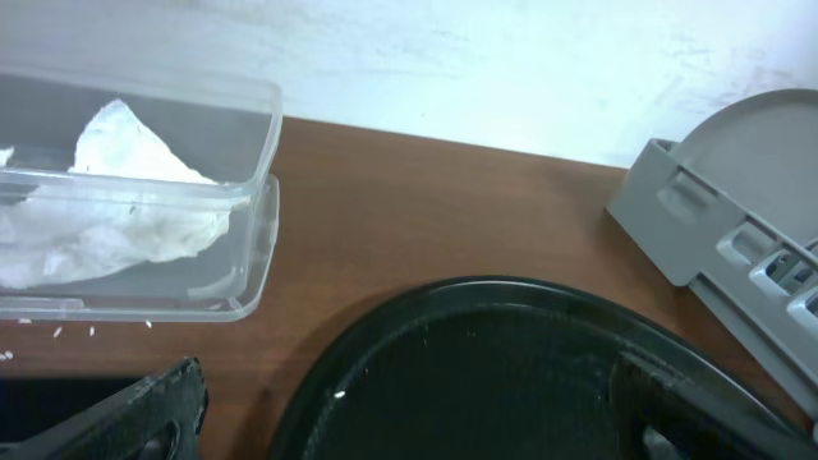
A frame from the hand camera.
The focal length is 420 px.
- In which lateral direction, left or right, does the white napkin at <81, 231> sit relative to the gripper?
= left
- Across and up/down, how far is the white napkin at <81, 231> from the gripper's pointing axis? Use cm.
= left: 19.7 / down: 3.7
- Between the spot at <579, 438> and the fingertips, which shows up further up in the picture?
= the fingertips
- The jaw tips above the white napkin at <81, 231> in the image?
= no
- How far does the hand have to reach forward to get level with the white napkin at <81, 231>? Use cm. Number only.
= 15.0
